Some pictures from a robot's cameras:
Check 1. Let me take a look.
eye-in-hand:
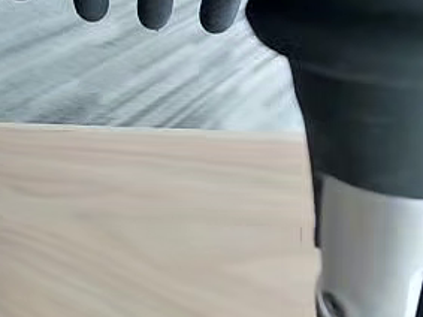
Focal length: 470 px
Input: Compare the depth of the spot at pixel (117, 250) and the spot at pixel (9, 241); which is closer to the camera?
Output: The spot at pixel (117, 250)
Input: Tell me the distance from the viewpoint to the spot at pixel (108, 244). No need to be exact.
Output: 274 millimeters
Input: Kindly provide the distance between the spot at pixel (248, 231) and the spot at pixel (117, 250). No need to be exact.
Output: 91 millimeters
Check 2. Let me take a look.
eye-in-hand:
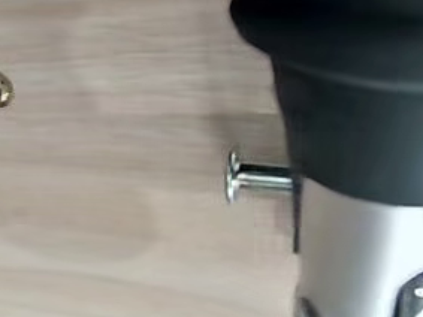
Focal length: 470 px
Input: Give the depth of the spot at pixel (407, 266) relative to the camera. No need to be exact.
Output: 69 millimeters
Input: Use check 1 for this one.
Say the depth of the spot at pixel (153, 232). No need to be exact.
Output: 252 millimeters
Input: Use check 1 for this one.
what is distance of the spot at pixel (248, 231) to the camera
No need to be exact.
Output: 217 millimeters
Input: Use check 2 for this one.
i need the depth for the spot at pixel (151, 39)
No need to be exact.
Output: 91 millimeters
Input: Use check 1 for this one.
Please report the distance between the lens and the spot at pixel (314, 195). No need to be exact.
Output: 78 millimeters
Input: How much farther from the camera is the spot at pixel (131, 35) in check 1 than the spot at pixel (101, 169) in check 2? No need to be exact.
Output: 811 millimeters
